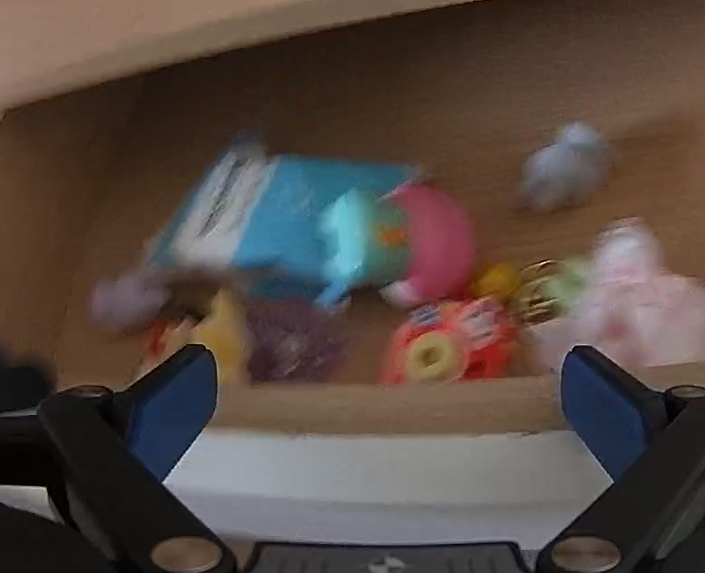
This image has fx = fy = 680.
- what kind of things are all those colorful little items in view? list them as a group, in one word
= toys
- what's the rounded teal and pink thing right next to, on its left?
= it's next to the flat blue and white item.
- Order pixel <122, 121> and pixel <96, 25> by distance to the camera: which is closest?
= pixel <96, 25>
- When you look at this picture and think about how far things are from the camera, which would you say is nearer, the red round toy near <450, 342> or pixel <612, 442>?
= pixel <612, 442>
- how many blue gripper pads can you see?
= just two
